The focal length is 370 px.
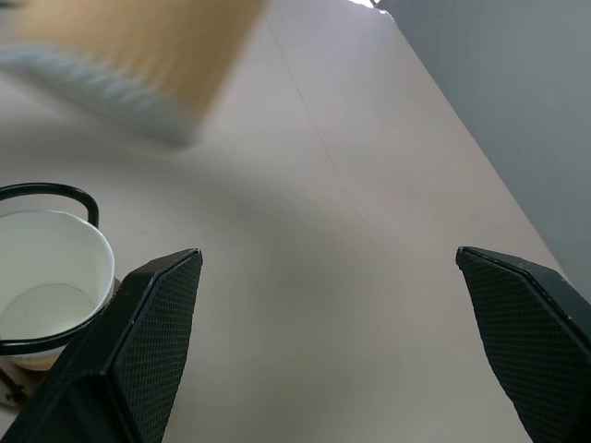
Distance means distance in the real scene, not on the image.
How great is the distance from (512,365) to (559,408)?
0.55 inches

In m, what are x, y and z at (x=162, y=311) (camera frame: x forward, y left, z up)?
(0.074, 0.026, -0.019)

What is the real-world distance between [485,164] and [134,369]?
77.1cm

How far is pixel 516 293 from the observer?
0.076 meters

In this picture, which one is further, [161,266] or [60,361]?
[161,266]

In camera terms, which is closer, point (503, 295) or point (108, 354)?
point (108, 354)

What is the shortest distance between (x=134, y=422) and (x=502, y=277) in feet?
0.264

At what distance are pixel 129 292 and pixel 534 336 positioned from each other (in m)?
0.080

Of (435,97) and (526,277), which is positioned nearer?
(526,277)

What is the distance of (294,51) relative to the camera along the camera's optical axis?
59.5 cm

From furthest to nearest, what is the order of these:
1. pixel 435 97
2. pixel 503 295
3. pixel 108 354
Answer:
pixel 435 97, pixel 503 295, pixel 108 354

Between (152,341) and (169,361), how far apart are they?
0.036ft

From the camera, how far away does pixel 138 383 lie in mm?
64

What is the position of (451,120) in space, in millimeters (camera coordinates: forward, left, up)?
(745, -329, 205)

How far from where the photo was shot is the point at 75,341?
2.43 inches

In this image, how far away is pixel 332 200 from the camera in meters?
0.457

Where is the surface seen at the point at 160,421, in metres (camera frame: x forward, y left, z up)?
(0.072, 0.026, -0.040)

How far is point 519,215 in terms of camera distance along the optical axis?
65.8 centimetres

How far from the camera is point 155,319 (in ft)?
0.233

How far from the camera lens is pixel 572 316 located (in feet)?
0.208

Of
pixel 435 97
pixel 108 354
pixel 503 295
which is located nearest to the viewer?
pixel 108 354

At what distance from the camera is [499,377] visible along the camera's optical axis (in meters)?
0.084
